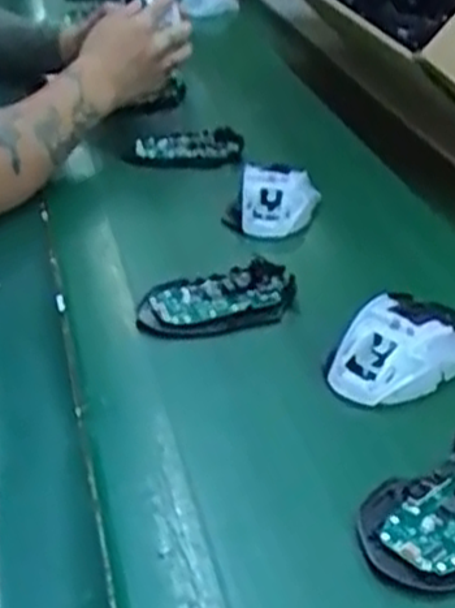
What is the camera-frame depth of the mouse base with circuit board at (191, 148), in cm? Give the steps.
Opposite edges: (122, 157), (245, 143)
Physical span across the line of sight ≈ 12.0 cm
Span in the image = √((245 − 122)² + (157 − 143)²) = 124 px
Focal length ≈ 920 px
Depth = focal length × physical span / span in the image = 920 × 12.0 / 124 = 89.0 cm
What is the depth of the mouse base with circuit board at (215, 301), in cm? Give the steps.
Opposite edges: (135, 317), (296, 283)
Physical span across the line of sight ≈ 11.7 cm
Span in the image = √((296 − 135)² + (317 − 283)²) = 165 px
Depth = focal length × physical span / span in the image = 920 × 11.7 / 165 = 65.2 cm
